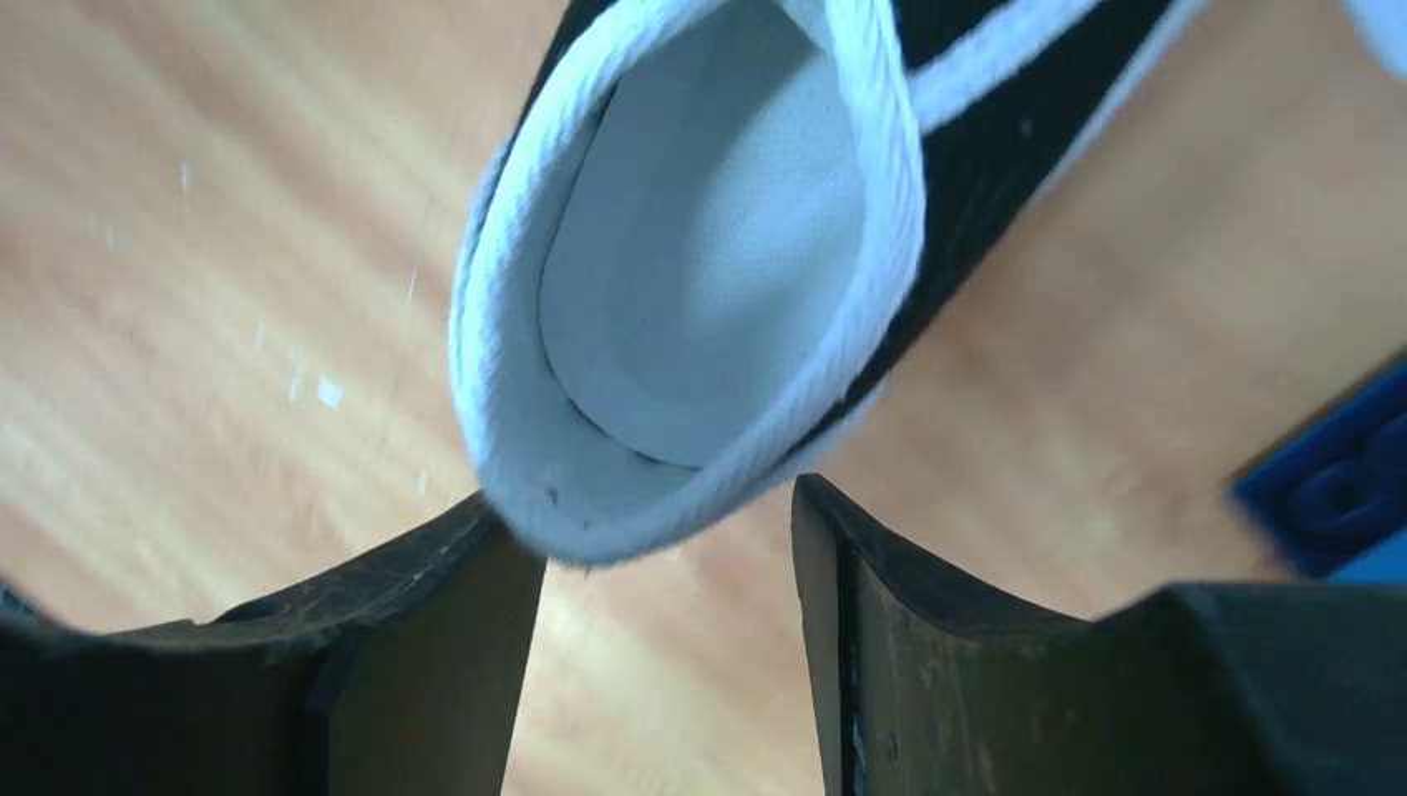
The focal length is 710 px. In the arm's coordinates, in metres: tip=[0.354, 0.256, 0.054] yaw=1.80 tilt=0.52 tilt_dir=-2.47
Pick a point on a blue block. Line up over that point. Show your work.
Blue block: pixel (1321, 493)
Spot straight below the gripper: (710, 403)
Offset right in the picture ≈ 0.128 m
Offset up in the picture ≈ 0.002 m
Picture right, in the arm's axes = (cos(yaw), sin(yaw)) = (cos(1.80), sin(1.80)) = (-0.227, 0.974)
Picture up, in the arm's axes = (-sin(yaw), cos(yaw)) = (-0.974, -0.227)
Move = offset right · picture right + offset up · picture up = 0.128 · (-0.227, 0.974) + 0.002 · (-0.974, -0.227) = (-0.031, 0.124) m
Target = tip + move = (0.354, 0.256) + (-0.031, 0.124) = (0.323, 0.380) m
Distance to move = √((-0.031)² + 0.124²) = 0.128 m
Lined up before moving (within 0.02 m)? 0.128 ≥ 0.02, so no
